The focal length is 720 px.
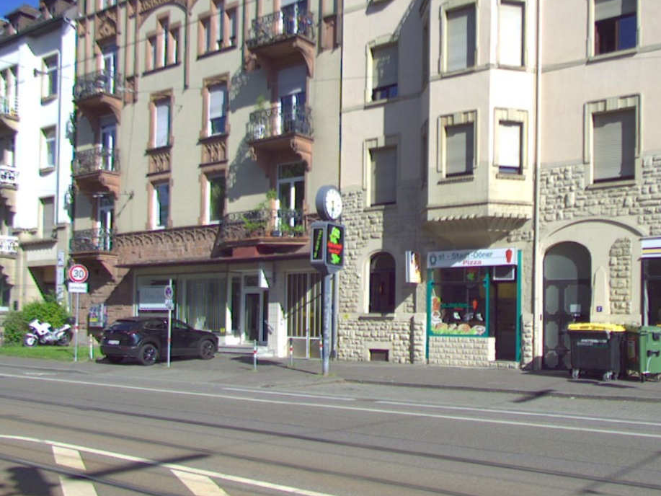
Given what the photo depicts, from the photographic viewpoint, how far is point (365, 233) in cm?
2429

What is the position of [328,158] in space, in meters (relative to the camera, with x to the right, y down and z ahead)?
(-0.03, -3.06, 25.67)

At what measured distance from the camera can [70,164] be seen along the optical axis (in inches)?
1419

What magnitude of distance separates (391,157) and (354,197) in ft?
6.04

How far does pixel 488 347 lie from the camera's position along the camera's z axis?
68.8 feet

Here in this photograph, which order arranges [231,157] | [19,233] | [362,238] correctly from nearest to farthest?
[362,238] → [231,157] → [19,233]

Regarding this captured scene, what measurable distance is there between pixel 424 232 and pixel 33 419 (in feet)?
47.3

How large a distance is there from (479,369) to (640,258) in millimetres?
5420

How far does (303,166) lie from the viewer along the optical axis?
26.3 meters

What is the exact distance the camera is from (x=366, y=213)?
79.9 ft

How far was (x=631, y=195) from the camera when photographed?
18887 millimetres

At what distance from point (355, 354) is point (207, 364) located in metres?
4.96

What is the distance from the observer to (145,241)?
31.9 meters

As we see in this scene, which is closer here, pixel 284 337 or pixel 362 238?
pixel 362 238

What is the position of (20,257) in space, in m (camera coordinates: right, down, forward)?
(-15.80, 0.55, 37.78)

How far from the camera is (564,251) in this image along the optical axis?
20.1 metres

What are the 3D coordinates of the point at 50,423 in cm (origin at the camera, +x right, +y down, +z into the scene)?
(-394, 242, 1023)

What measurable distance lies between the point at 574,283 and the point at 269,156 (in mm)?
12624

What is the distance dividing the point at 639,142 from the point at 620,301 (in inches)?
163

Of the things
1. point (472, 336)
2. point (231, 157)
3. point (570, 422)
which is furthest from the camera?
point (231, 157)

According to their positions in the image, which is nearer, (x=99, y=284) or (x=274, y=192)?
(x=274, y=192)

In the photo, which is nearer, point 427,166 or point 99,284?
point 427,166

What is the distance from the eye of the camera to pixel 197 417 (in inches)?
446
